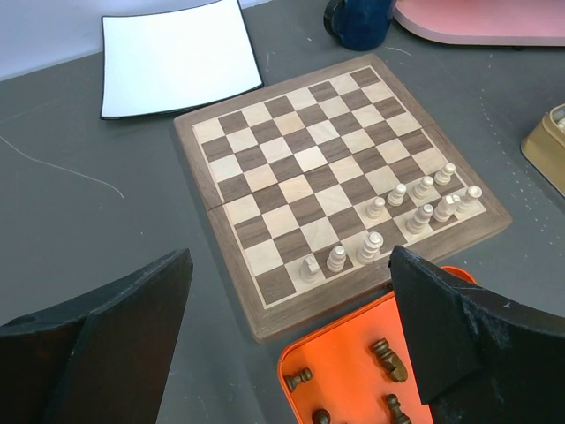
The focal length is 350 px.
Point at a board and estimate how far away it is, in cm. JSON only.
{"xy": [291, 158], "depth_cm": 39.3}
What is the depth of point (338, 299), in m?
0.321
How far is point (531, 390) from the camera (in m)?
0.062
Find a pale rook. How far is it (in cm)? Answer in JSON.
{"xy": [417, 223], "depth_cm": 33.7}
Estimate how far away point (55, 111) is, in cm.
47.0
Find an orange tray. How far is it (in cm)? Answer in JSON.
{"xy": [350, 384], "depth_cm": 30.6}
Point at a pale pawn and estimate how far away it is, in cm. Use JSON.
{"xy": [442, 178], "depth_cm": 36.7}
